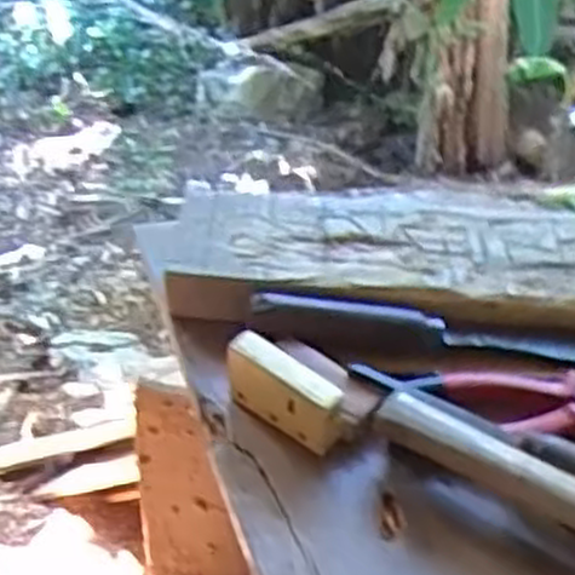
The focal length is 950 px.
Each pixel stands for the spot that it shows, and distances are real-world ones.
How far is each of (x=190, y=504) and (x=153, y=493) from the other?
0.054 m

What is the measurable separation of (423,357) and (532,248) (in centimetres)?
13.1

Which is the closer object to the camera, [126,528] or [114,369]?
[126,528]

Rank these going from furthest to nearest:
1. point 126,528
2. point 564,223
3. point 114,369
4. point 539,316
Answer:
point 114,369 > point 126,528 > point 564,223 > point 539,316

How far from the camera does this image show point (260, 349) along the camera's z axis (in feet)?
1.927

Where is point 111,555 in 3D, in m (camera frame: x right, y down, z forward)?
(-0.295, 0.450, 1.576)

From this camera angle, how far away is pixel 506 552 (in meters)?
0.534

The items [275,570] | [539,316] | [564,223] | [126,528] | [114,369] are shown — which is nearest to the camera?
[275,570]

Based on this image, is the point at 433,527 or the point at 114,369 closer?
the point at 433,527

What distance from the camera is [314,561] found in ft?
1.719

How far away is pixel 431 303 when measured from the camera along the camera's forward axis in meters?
0.655

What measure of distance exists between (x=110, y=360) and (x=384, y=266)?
2326mm

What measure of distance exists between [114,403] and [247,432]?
157.5 cm

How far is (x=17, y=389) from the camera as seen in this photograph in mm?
2728

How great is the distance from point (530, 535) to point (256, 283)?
252mm

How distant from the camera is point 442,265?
673 mm

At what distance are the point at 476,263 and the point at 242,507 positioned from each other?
0.254m

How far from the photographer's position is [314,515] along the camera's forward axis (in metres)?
0.546

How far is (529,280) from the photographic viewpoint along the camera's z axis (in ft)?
2.206

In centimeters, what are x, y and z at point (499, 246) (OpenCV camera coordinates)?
(15.6, -3.0, 69.5)

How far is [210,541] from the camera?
128.9 centimetres

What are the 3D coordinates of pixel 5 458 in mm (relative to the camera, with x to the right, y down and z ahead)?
(-613, 371, 2059)

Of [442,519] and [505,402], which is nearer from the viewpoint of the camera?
[442,519]
